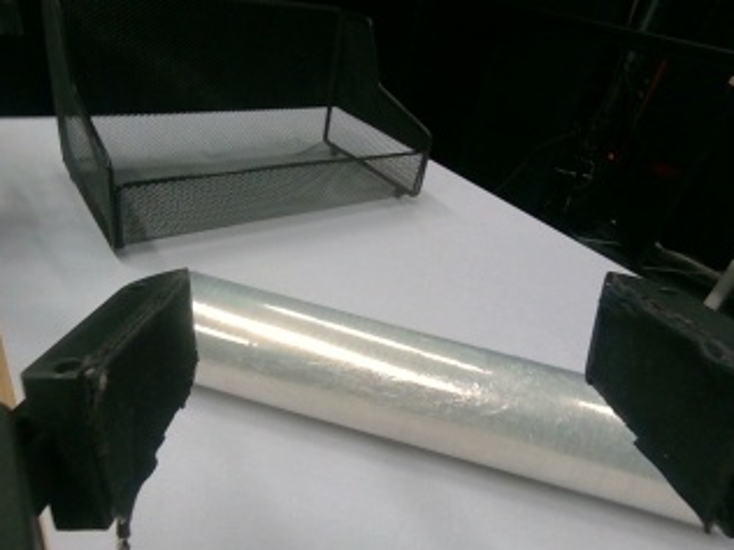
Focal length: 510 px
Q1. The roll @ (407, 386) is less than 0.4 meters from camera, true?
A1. yes

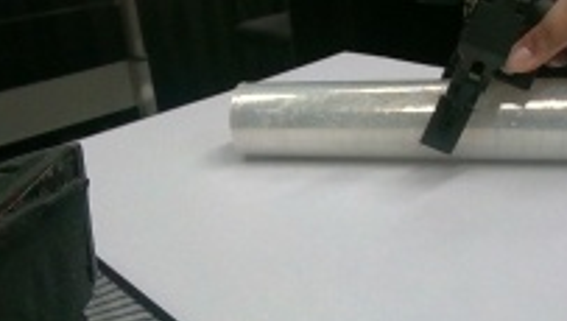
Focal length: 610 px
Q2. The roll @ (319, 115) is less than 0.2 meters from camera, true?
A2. no

